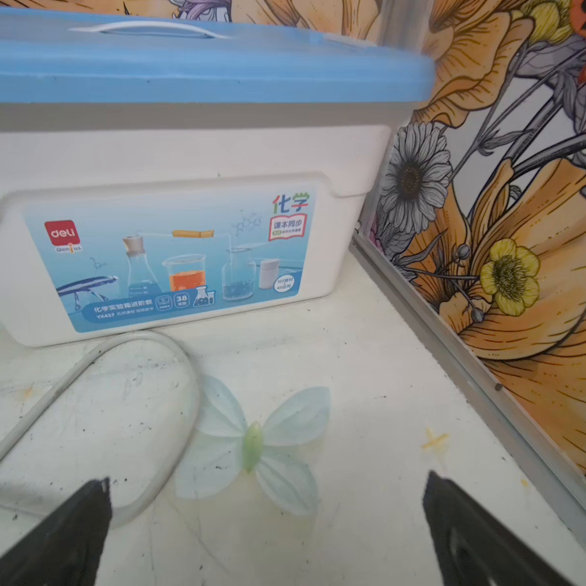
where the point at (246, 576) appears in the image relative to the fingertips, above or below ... Below
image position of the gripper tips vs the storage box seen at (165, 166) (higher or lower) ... Lower
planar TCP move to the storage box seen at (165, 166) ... Left 6.0 cm / up 7.1 cm
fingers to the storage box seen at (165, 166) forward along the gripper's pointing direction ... 13.3 cm
